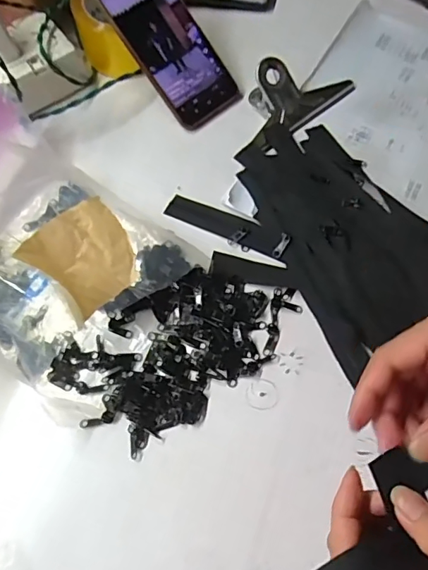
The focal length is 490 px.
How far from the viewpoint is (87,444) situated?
0.390 m

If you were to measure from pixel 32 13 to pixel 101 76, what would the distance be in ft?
0.289

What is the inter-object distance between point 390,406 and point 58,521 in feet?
0.843

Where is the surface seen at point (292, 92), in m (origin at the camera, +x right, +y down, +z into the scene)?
(0.080, -0.191, 0.510)

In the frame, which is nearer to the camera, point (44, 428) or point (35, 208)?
point (44, 428)

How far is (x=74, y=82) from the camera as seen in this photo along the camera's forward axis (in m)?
0.548

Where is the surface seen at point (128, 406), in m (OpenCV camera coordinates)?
(-0.069, 0.099, 0.396)

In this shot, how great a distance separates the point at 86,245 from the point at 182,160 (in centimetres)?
16.2

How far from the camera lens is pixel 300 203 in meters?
0.457

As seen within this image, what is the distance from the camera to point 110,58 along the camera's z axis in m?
0.557

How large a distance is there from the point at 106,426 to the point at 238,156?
0.921 feet

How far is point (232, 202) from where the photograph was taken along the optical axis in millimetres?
479

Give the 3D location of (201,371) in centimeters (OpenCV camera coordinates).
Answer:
(-1.0, 7.3, 40.8)

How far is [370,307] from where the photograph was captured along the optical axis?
41.4 centimetres

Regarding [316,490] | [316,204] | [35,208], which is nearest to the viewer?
[316,490]

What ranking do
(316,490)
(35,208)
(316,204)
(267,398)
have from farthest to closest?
1. (35,208)
2. (316,204)
3. (267,398)
4. (316,490)

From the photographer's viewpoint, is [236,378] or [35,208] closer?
[236,378]

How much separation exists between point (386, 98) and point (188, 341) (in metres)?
0.332

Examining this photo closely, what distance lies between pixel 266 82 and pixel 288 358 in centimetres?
27.0

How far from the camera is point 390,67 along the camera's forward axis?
21.35 inches

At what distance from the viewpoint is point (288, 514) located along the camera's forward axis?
35.0cm

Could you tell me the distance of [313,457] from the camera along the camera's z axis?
1.213 feet
